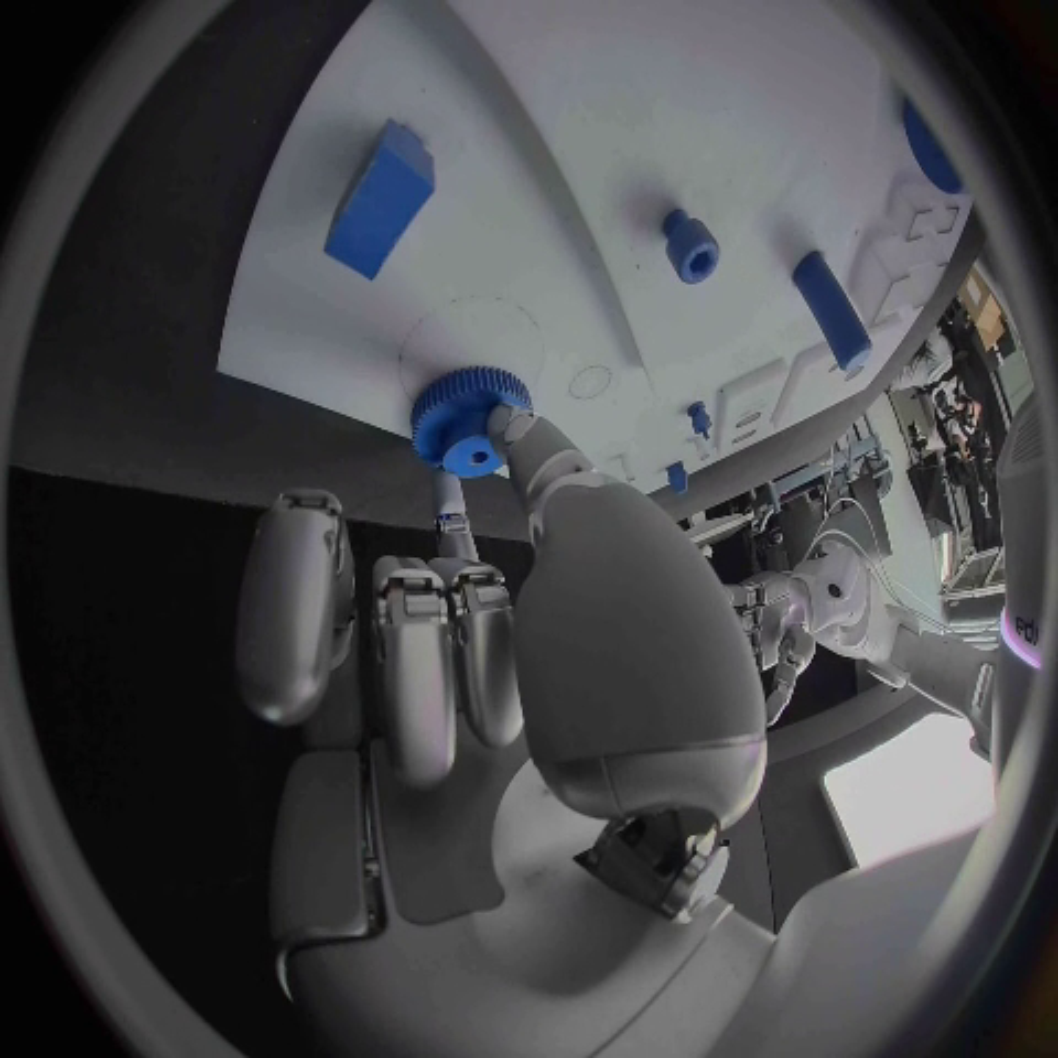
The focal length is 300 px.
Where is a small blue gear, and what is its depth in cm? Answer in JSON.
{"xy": [450, 417], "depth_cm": 12.4}
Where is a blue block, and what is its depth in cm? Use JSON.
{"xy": [362, 241], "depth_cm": 4.1}
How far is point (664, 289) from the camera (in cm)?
8.1
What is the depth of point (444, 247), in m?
0.070
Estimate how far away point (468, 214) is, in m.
0.063
